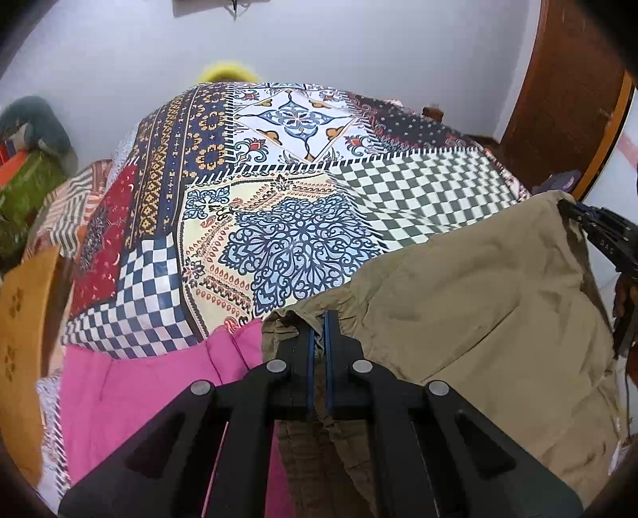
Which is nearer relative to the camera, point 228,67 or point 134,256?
point 134,256

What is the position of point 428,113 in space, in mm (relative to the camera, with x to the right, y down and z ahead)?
(347, -460, 633)

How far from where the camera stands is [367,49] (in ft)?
2.899

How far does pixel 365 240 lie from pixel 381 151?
189mm

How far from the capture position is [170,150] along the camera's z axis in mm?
259

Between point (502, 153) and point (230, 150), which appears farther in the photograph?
point (502, 153)

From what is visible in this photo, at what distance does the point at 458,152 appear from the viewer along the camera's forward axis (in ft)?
1.031

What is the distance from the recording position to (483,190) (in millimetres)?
277

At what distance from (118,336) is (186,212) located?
0.150 metres

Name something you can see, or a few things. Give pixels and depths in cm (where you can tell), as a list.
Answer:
- brown pants (471, 303)
- patchwork blanket (278, 207): 22.7 cm
- pink cloth (139, 391): 15.1 cm

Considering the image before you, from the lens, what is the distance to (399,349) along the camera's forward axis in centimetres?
13.7

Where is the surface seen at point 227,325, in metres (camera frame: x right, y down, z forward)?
(-0.073, 0.054, 0.178)

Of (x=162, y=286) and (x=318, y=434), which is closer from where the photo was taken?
(x=318, y=434)

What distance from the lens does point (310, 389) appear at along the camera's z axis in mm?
72

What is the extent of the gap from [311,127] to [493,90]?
1.953 meters

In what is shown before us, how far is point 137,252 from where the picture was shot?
0.199 meters

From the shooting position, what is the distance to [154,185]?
0.234 metres

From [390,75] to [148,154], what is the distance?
1322 mm
